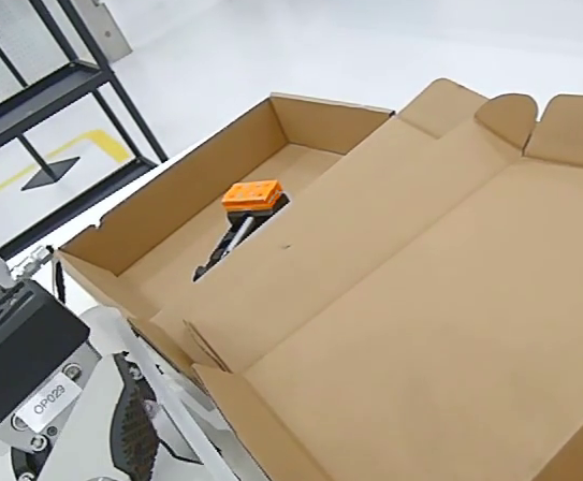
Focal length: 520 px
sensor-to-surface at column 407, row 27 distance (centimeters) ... 290
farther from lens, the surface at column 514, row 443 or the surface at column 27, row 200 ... surface at column 27, row 200
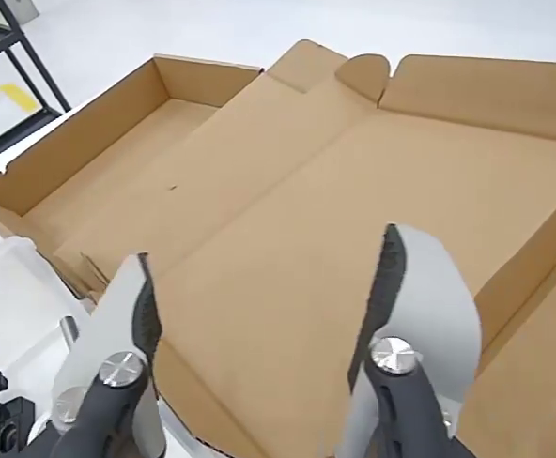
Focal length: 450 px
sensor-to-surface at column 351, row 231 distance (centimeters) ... 34
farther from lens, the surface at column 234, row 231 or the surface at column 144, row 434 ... surface at column 234, row 231
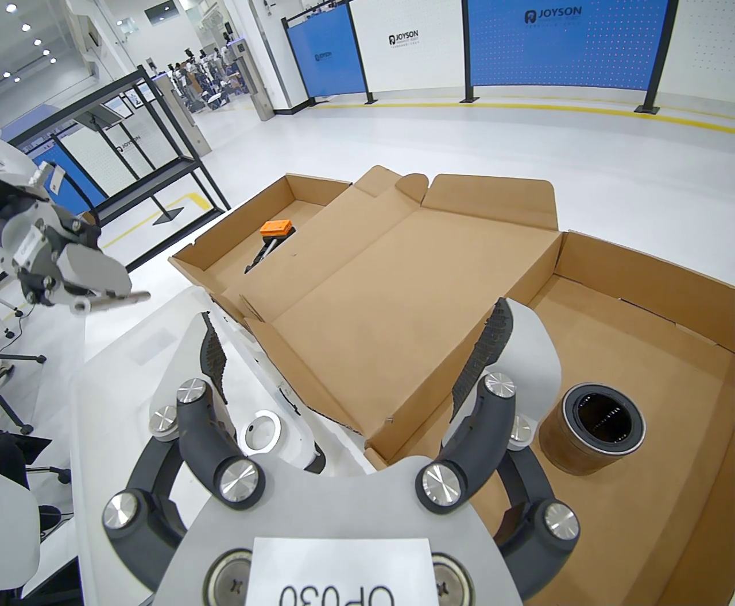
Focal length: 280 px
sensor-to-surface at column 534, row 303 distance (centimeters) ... 32
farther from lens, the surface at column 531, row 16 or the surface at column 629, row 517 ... surface at column 531, row 16
